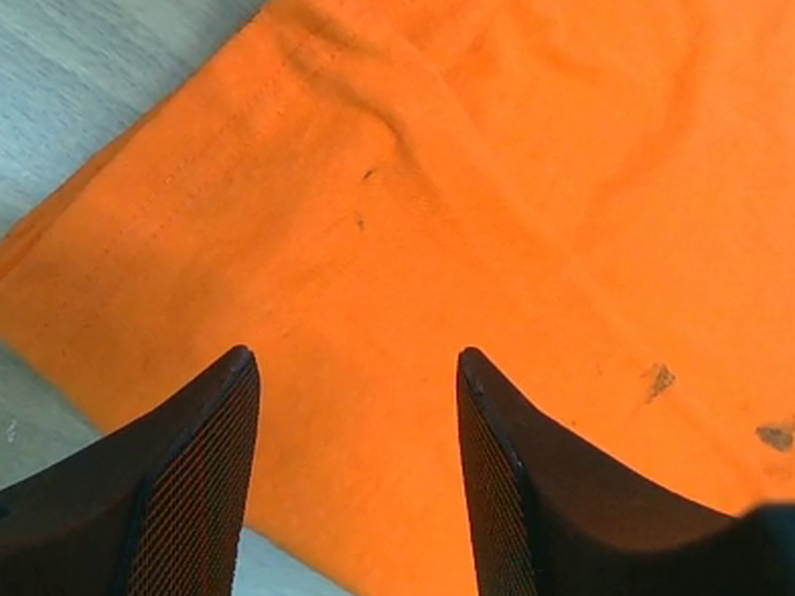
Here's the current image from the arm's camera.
Horizontally speaking, is the pinched orange cloth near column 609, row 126 right of the tool tip? Answer in JSON. -> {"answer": true}
What is the forward (approach-axis) distance from the jaw tips to the pinched orange cloth, in centimetres? Answer in JSON. -> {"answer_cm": 12.5}
